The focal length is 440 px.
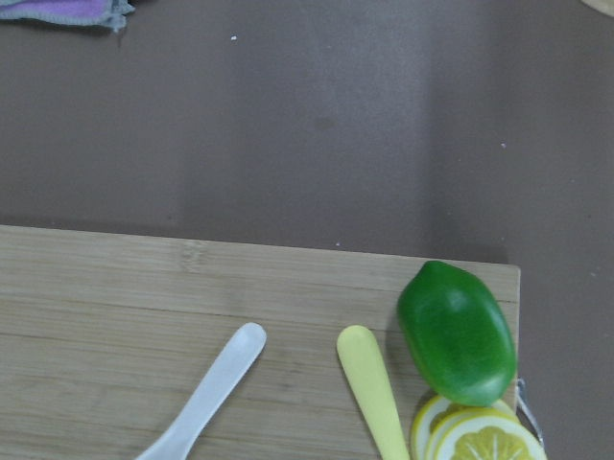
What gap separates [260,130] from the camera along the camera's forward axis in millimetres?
280

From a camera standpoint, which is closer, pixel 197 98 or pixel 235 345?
pixel 235 345

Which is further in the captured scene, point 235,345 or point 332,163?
point 332,163

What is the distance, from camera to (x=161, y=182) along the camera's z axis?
28.0 centimetres

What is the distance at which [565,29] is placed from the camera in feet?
0.903

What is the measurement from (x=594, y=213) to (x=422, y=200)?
0.332ft

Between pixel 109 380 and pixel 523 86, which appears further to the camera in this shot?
pixel 523 86

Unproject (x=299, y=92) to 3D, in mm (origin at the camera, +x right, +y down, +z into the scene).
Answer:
(-5, -86, 281)

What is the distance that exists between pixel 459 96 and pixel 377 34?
65mm

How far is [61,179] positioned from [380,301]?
21.4 centimetres

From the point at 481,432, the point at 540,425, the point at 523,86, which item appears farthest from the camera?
the point at 523,86

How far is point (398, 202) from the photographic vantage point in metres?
0.270

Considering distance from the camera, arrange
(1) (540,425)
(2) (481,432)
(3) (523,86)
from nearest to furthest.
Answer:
(2) (481,432), (1) (540,425), (3) (523,86)

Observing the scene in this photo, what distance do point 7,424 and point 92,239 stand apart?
11.6 cm

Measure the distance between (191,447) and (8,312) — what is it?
134 millimetres

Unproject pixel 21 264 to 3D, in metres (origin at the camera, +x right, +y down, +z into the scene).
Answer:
(-0.170, 0.022, 0.263)

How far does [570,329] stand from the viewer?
257mm

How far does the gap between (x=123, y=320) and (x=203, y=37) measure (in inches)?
7.26

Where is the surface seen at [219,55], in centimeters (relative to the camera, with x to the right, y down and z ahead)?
(-5.7, -11.2, 28.6)

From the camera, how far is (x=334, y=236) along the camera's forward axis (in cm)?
27.1

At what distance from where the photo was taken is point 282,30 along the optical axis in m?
0.286

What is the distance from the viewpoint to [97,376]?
25.4 cm

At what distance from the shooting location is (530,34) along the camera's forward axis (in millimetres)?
276
